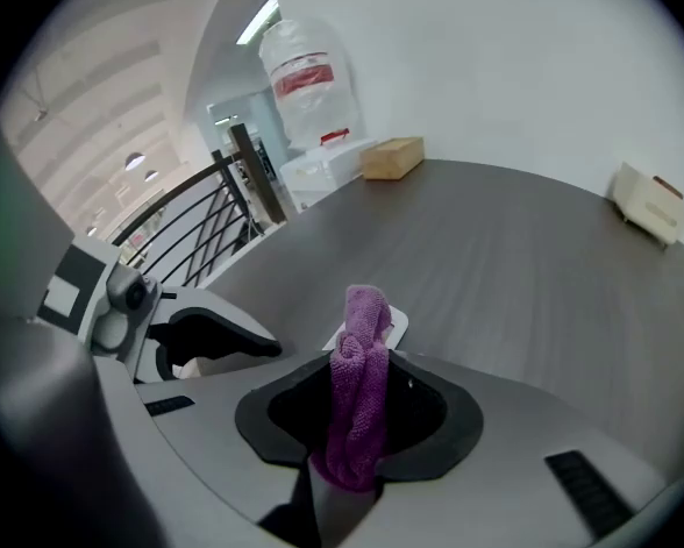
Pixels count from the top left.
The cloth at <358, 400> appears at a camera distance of 8.3 cm.
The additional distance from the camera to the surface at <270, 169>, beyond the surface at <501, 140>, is 323.2 cm.
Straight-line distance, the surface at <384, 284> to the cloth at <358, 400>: 13.4 cm.
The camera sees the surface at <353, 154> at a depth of 48.5 cm.
